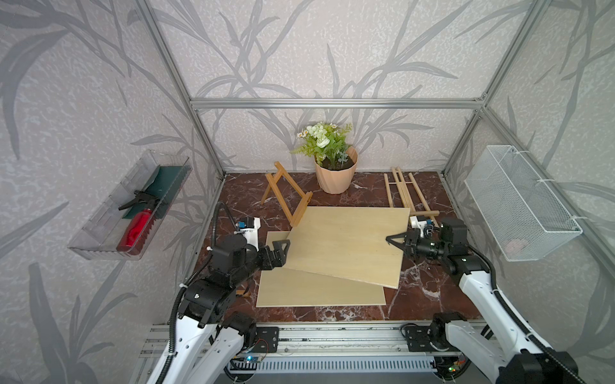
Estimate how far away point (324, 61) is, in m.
0.86
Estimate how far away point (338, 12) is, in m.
0.75
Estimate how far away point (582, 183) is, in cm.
62.6
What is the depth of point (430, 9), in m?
0.74
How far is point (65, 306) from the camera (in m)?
0.52
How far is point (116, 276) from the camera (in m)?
0.65
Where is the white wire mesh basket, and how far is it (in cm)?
(533, 225), 61.6 cm
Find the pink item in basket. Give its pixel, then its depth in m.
(512, 245), 0.727 m
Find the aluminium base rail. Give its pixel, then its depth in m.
(377, 349), 0.737 m
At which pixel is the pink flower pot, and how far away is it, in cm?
(336, 176), 101.3 cm
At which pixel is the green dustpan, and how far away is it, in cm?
(168, 183), 69.4 cm
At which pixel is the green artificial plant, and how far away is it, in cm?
(325, 141), 92.2 cm
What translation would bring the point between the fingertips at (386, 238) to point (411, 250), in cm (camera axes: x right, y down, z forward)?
5.5, 2.2, -7.4
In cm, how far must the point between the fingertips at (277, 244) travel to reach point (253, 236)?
10.9
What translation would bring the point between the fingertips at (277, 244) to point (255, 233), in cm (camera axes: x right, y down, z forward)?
-4.0, -4.9, -9.0
